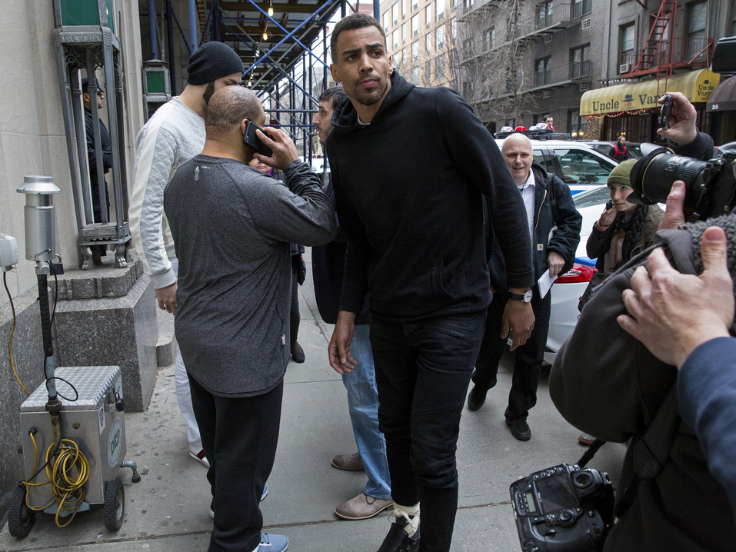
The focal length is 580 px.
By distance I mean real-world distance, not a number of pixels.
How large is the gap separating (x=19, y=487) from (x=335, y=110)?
7.21 feet

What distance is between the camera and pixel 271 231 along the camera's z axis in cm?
206

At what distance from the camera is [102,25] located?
11.6 feet

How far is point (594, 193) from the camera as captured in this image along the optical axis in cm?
651

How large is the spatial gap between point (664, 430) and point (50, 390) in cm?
242

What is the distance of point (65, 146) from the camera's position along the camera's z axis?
12.1 feet

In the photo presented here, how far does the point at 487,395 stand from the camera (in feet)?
14.4

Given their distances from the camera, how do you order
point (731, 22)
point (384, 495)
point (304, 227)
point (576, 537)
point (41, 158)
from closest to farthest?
point (576, 537)
point (304, 227)
point (384, 495)
point (41, 158)
point (731, 22)

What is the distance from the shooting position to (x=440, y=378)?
2.18 meters

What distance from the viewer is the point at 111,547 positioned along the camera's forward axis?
262 cm

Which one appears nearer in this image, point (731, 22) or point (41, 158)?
point (41, 158)

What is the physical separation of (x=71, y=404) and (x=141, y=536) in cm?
69

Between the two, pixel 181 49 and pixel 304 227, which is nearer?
pixel 304 227

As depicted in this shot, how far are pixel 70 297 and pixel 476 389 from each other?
274cm

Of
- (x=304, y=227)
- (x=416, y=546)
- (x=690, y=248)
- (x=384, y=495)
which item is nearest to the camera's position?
(x=690, y=248)

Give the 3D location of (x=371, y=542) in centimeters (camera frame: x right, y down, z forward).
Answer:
(1, 123, 269)

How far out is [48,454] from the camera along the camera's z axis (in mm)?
2575

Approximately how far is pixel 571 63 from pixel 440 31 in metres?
21.6

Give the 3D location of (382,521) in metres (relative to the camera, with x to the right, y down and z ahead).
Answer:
(0.07, 1.20, 2.83)

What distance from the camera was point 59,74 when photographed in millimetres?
3551

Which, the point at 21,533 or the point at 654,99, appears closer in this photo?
the point at 21,533

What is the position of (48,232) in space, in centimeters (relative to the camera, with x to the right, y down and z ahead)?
(-139, -19, 253)

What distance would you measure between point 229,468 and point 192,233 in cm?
89
